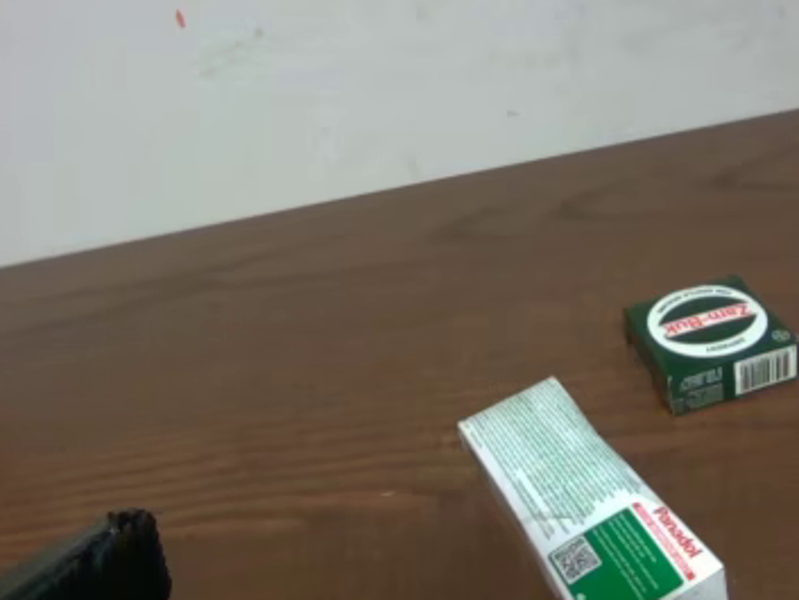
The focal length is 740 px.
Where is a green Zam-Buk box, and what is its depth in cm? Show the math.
Location: (718, 347)
Endpoints: (645, 364), (779, 321)
Apparent span = √((779 − 645)² + (364 − 321)²) = 141 px
Actual span ≈ 6.5 cm
Depth = focal length × actual span / apparent span = 740 × 6.5 / 141 = 34.1 cm
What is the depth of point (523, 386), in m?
0.376
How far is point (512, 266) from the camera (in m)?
0.480
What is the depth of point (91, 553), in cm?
8.0
